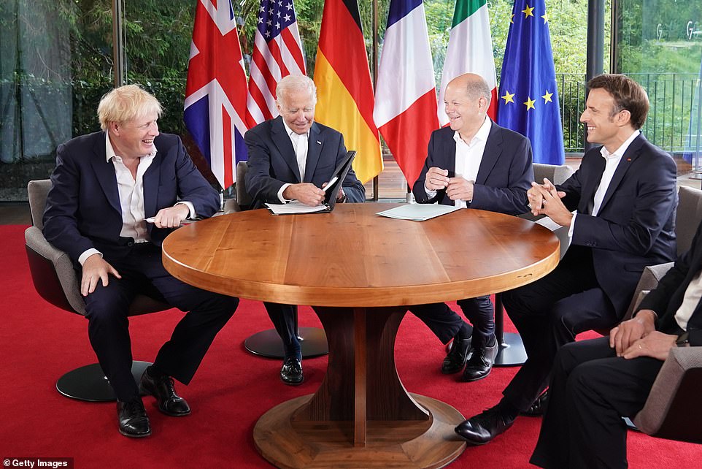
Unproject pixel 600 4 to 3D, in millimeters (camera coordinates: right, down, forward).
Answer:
(2147, -1983, 5938)

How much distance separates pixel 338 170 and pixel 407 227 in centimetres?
49

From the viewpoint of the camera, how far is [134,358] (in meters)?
3.38

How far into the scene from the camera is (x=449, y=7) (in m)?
6.62

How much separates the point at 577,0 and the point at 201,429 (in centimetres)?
532

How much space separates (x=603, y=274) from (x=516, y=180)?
747 millimetres

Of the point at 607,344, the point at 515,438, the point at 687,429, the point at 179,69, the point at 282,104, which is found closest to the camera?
the point at 687,429

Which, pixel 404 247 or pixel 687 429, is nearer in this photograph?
pixel 687 429

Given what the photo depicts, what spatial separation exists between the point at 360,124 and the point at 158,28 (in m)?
2.70

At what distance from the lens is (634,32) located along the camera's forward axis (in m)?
5.74

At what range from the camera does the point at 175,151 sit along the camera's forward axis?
298cm

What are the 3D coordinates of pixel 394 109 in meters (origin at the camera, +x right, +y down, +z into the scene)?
(0.34, -0.99, 5.45)

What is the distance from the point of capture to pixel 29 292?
4531 millimetres

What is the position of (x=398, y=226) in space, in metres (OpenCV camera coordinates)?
(0.17, -0.03, 2.56)

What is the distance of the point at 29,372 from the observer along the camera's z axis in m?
3.17

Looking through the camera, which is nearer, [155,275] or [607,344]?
[607,344]

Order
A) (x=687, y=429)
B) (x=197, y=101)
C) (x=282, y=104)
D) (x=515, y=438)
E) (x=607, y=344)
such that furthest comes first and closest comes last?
(x=197, y=101) > (x=282, y=104) > (x=515, y=438) > (x=607, y=344) > (x=687, y=429)

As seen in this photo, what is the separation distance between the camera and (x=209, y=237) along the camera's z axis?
2395 mm

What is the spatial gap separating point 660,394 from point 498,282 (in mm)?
468

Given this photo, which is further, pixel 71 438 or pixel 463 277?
pixel 71 438

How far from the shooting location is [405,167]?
17.9 feet

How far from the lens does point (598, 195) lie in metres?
2.72

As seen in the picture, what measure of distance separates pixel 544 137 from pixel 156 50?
4.03 metres
